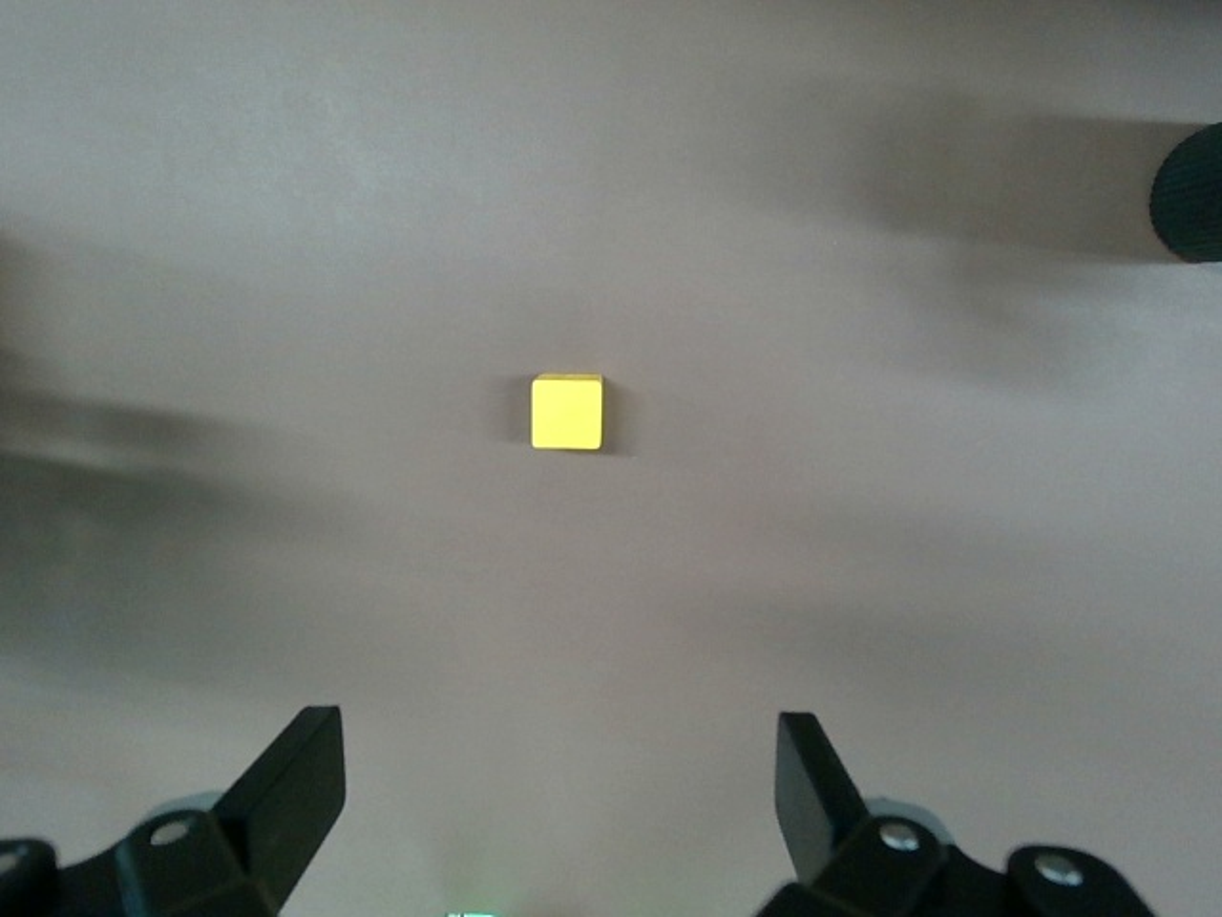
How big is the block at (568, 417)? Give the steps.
True size ≈ 5.6 cm
Edge pixels: (568, 373), (568, 451)
Size in pixels = 451 − 373 = 78 px
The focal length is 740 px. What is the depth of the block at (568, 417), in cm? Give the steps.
Distance from the camera = focal length × true size ÷ size in pixels = 740 × 5.6 ÷ 78 = 53.1 cm
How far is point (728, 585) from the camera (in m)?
0.608
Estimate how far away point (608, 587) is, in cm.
61.2
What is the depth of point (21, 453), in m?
0.601
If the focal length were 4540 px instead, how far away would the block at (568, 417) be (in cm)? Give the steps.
Distance from the camera = focal length × true size ÷ size in pixels = 4540 × 5.6 ÷ 78 = 325.9 cm
